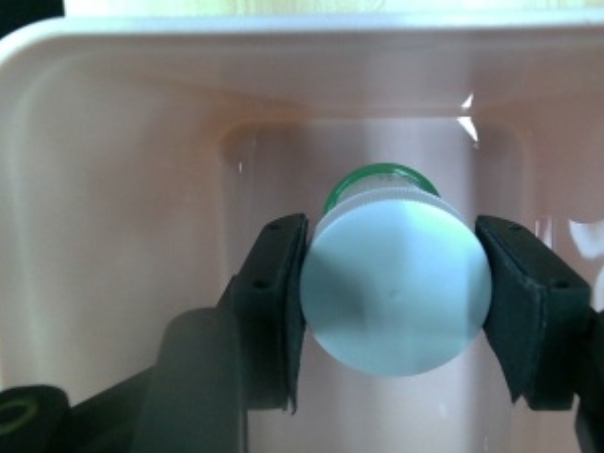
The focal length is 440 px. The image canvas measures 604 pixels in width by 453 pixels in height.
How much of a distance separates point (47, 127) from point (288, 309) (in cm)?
7.3

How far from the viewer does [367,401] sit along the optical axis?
8.74 inches

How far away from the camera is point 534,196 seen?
19.2cm

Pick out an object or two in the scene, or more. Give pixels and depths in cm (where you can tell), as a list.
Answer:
- pink plastic bin (107, 184): 13.2 cm
- green band (383, 170)

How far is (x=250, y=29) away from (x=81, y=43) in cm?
3.5

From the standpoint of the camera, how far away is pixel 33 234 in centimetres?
10.4

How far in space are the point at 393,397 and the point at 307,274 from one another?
16.6 cm

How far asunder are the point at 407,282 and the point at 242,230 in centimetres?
14.9

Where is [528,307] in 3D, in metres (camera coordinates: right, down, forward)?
(0.037, 0.013, 0.067)

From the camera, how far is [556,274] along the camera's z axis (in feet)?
0.221

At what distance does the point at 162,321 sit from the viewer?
0.547ft

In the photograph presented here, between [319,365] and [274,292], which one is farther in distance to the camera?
[319,365]

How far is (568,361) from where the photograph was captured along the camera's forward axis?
0.066 m

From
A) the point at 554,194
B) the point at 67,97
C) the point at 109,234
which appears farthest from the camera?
the point at 554,194

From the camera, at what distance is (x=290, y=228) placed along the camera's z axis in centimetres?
9.4

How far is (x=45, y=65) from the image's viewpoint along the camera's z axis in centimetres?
9.6

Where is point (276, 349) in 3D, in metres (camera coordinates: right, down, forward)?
(-0.004, 0.020, 0.073)

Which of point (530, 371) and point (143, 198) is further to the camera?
point (143, 198)
